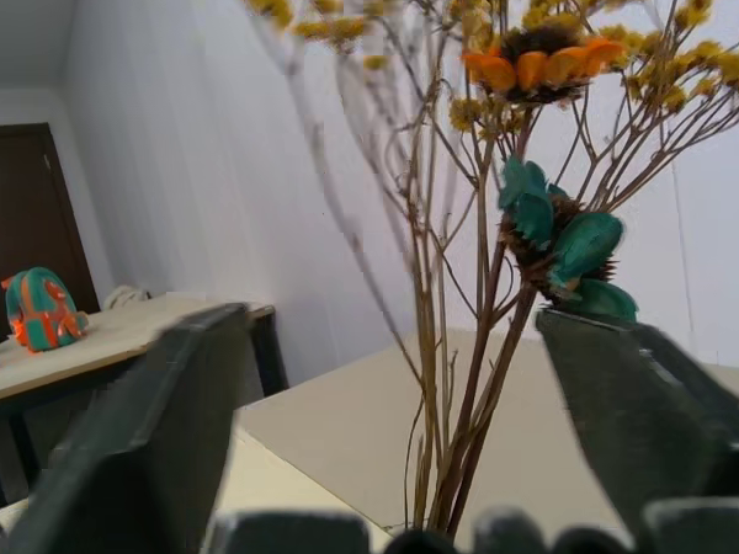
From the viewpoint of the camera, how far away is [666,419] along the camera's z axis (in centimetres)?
7.0

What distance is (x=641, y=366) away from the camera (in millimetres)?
74

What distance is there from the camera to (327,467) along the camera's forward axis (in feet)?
1.69

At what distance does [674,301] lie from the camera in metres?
0.53

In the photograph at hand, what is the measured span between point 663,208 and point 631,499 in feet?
1.72

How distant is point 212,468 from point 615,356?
0.225ft

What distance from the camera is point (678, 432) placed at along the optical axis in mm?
68

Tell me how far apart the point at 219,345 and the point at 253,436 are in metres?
0.58

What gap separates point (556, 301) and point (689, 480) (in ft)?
0.17

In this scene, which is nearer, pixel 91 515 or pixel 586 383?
pixel 91 515

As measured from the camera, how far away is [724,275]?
0.49m

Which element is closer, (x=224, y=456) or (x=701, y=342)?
(x=224, y=456)

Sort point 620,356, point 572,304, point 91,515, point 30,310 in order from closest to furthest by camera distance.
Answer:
point 91,515 → point 620,356 → point 572,304 → point 30,310

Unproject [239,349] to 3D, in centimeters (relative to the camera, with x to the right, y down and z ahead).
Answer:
(-2.6, 1.4, 9.8)

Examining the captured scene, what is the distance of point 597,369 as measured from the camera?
0.280ft

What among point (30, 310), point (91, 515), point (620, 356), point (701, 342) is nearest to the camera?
point (91, 515)

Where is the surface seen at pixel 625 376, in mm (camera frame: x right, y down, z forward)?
(40, 16, 78)

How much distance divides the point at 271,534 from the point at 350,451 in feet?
1.69

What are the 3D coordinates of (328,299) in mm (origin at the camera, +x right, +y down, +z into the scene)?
(-89, 49, 1049)

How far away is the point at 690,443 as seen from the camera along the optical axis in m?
0.07

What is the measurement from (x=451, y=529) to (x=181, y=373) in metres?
0.17

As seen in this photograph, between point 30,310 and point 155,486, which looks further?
point 30,310

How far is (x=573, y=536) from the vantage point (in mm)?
55
